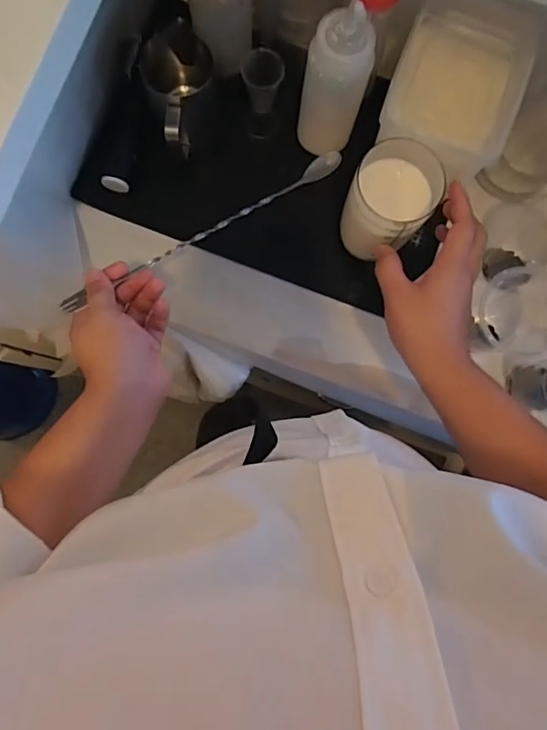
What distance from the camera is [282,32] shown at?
54.4 centimetres

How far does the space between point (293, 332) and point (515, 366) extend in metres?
0.270

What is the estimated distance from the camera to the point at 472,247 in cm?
46.0

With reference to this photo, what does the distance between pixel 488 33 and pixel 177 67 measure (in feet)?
1.103

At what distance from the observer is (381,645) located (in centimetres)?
17.9

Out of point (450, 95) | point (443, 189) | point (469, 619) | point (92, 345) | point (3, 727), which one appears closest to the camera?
point (3, 727)

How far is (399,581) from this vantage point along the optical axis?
0.200 m

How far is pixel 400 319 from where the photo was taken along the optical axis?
45.3 cm

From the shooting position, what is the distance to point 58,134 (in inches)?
22.25

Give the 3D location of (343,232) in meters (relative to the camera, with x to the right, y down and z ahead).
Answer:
(0.083, -0.157, 0.605)

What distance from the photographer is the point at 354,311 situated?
63.3cm

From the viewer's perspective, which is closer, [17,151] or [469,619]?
[469,619]

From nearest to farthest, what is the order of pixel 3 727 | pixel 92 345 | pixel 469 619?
pixel 3 727
pixel 469 619
pixel 92 345

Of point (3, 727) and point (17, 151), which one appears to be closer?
point (3, 727)

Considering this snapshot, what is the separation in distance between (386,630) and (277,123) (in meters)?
0.595

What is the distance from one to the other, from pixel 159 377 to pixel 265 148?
355mm

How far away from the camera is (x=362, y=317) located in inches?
24.96

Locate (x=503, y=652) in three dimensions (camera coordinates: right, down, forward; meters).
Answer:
(0.077, 0.096, 0.173)

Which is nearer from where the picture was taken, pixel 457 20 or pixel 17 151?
pixel 17 151

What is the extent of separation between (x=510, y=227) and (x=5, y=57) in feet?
1.938

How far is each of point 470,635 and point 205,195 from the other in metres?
0.574

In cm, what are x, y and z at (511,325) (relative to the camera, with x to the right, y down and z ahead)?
(29.0, -4.8, 62.1)

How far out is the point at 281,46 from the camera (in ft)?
1.962
